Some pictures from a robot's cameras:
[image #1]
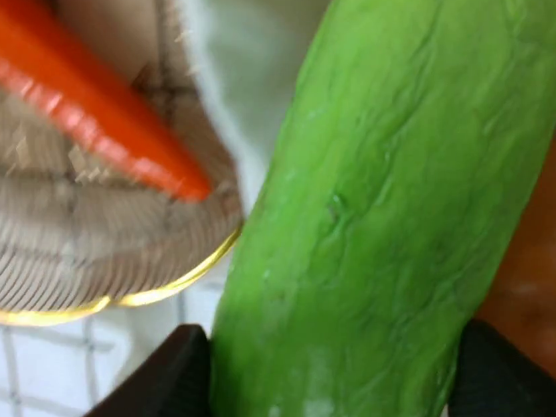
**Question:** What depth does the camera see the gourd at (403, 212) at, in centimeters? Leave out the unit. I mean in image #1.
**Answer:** 8.7

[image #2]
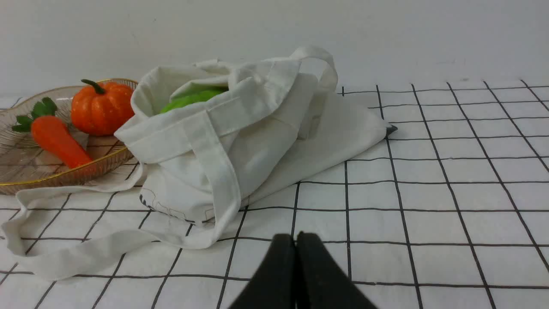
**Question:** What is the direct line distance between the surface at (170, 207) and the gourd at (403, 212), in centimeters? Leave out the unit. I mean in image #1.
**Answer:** 16.0

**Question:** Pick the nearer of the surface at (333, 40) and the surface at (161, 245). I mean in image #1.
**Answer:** surface at (333, 40)

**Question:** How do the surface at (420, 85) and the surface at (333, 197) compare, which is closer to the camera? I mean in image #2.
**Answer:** surface at (333, 197)

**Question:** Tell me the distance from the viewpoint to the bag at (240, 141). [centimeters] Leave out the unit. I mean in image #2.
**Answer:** 37.2

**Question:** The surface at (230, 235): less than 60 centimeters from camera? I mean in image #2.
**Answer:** Yep

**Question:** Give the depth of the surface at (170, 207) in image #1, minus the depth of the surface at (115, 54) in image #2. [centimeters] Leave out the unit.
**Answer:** -37.5

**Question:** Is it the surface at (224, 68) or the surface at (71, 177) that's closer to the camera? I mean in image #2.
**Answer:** surface at (71, 177)

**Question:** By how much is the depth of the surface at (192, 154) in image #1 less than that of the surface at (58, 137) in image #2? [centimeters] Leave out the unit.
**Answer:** 21.8

